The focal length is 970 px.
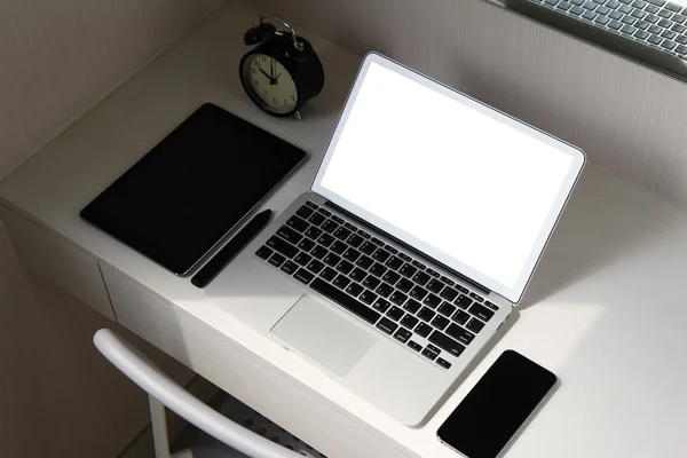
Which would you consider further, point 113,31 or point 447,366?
point 113,31

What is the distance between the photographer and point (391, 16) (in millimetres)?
1263

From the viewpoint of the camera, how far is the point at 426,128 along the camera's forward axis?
43.2 inches

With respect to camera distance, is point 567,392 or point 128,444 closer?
point 567,392

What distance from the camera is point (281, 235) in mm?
1135

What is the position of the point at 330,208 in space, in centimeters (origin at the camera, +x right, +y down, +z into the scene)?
(-2, -2, 116)

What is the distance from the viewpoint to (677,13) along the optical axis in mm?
1002

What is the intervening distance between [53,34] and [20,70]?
0.06 metres

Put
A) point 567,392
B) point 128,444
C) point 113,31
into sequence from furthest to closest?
point 128,444, point 113,31, point 567,392

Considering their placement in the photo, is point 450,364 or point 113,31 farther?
point 113,31

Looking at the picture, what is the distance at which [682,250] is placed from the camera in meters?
1.12

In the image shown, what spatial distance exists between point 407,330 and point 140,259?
326 mm

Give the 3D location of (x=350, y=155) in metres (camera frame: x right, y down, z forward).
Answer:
(0.01, -0.09, 1.14)

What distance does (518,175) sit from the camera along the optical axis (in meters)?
1.05

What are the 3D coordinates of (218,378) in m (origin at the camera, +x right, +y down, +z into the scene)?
(-0.15, 0.18, 1.16)

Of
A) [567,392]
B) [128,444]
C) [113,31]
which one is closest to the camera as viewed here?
[567,392]

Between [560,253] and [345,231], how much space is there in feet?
0.82

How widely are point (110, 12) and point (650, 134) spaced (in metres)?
0.68

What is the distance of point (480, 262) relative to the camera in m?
1.07

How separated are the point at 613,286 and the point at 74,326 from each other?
0.78 meters

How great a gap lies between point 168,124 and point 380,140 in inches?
12.2

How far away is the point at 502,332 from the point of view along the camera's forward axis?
1056 millimetres

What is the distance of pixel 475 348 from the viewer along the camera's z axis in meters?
1.02
